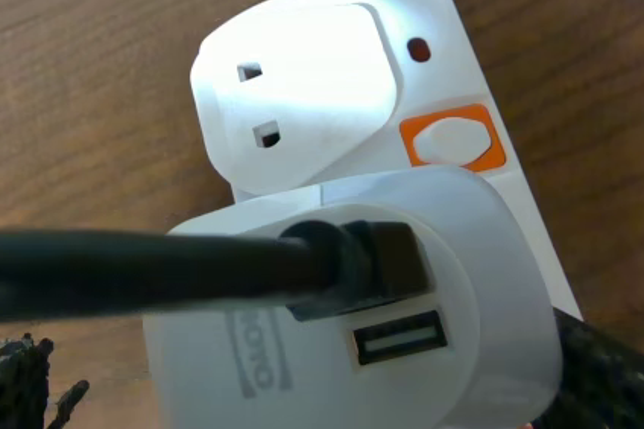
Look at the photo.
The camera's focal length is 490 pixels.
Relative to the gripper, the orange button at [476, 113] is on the right.
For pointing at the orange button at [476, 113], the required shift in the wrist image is up.
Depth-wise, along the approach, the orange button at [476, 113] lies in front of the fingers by four centimetres.
